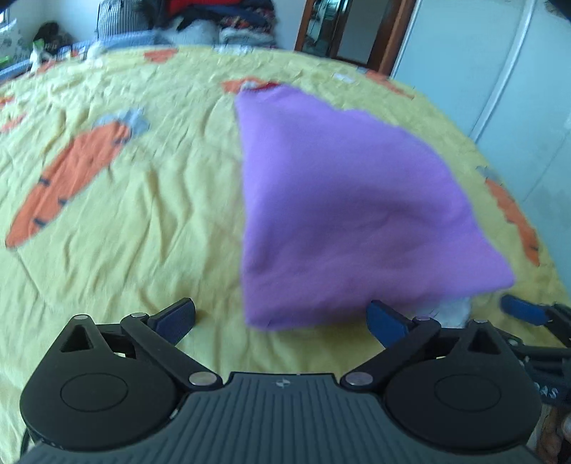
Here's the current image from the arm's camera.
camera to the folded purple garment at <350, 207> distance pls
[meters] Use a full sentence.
The range from the camera to the folded purple garment at <350, 207> is 0.189m.
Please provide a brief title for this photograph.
Fabric Before a Robotic Gripper
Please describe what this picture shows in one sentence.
A piece of purple fabric lies on a pale yellow cover with orange patches, with the dark fingers of a gripper visible in the foreground.
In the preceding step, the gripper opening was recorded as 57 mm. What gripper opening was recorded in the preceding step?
The recorded gripper opening was 57 mm.
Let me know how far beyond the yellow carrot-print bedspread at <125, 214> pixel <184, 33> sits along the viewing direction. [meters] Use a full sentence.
Relative to the camera, pixel <184, 33> is deeper than the yellow carrot-print bedspread at <125, 214> by 1.171m.
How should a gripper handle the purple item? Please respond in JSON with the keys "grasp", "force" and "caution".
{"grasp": "pinch a free edge or corner of the fabric", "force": "gentle but firm enough to prevent slipping", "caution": "avoid gripping the cover underneath"}
